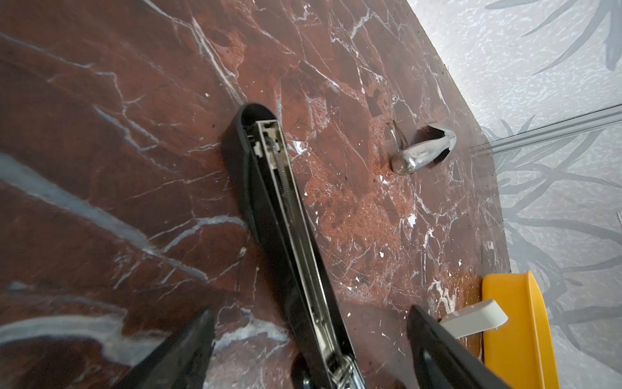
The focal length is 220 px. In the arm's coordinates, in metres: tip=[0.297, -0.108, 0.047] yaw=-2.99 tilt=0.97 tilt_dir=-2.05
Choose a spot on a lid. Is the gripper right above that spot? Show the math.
Lid: pixel (259, 194)
Going straight down, the gripper lands at: (261, 305)
Gap right in the picture ~ -0.014 m
Gap up in the picture ~ 0.055 m
Picture right, in the arm's axes = (cos(yaw), sin(yaw)) = (cos(-2.99), sin(-2.99)) = (-0.989, -0.151)
Picture up, in the arm's axes = (-sin(yaw), cos(yaw)) = (0.151, -0.989)
Move = gap right * picture right + gap up * picture up = -0.014 * (-0.989, -0.151) + 0.055 * (0.151, -0.989) = (0.022, -0.052) m
New position = tip + move = (0.297, -0.108) + (0.022, -0.052) = (0.319, -0.160) m
Length of the move = sqrt(0.022**2 + (-0.052)**2) = 0.056 m
Lined up (within 0.02 m)? 0.056 >= 0.02, so no
